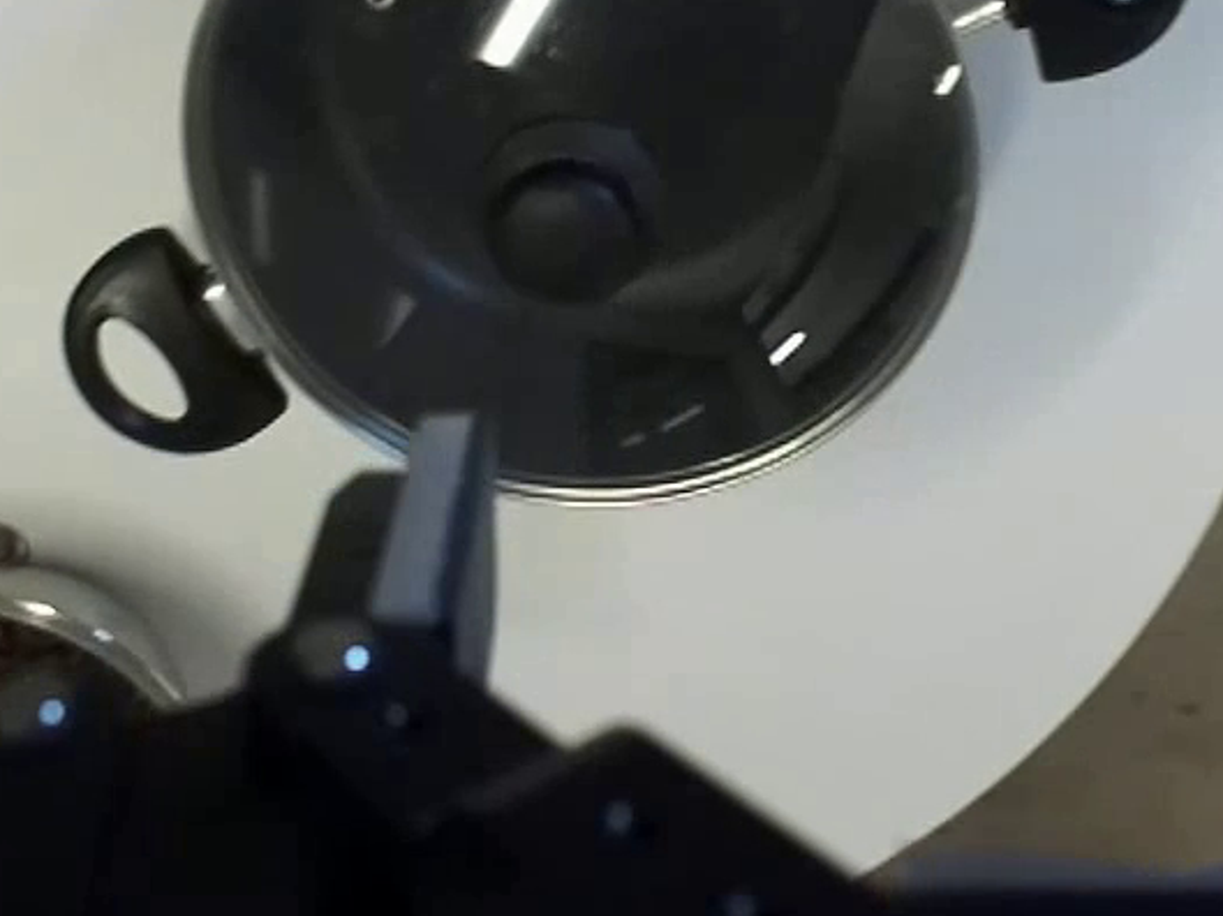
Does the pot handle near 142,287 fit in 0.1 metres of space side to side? Yes.
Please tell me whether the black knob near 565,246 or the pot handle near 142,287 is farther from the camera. The pot handle.
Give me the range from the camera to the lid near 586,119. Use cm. Approx. 51.4 centimetres.
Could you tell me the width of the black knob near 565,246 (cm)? Approx. 4.7 centimetres.
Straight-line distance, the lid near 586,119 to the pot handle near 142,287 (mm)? Approx. 169 millimetres.
